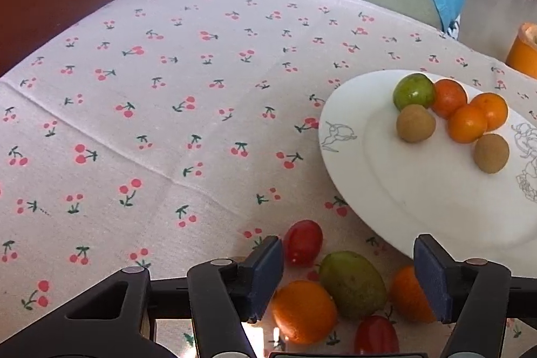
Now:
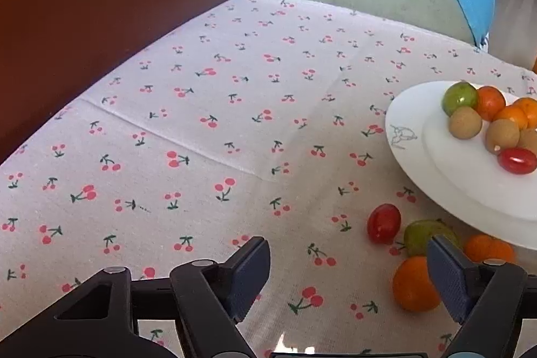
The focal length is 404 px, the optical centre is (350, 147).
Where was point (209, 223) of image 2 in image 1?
[108, 232]
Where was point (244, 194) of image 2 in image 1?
[149, 199]
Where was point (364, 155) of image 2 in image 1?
[293, 155]
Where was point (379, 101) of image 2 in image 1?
[321, 90]
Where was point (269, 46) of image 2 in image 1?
[209, 22]
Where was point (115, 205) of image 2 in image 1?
[17, 206]
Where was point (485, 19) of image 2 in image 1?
[455, 2]
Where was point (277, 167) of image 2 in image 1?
[189, 167]
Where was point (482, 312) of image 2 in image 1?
on the gripper
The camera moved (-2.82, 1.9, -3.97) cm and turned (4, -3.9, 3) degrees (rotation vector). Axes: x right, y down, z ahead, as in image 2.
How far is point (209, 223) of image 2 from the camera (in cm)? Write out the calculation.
Same point in image 1: (108, 232)
Lens distortion: too large to triangulate
Depth by eye ≈ 22.5 cm
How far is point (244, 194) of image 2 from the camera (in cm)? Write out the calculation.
Same point in image 1: (149, 199)
Lens distortion: too large to triangulate
Depth by eye ≈ 24.6 cm
